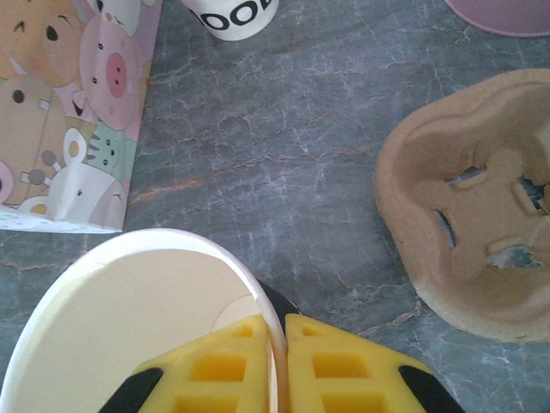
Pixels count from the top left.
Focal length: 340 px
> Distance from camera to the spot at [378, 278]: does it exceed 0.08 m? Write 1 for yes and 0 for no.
1
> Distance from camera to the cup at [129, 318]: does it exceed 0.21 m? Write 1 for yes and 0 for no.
0
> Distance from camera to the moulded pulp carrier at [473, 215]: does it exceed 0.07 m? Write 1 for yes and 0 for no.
1
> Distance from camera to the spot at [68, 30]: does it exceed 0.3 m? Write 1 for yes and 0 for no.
0
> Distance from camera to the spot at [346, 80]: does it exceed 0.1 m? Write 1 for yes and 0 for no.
1
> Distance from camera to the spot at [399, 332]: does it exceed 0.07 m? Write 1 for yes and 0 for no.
1
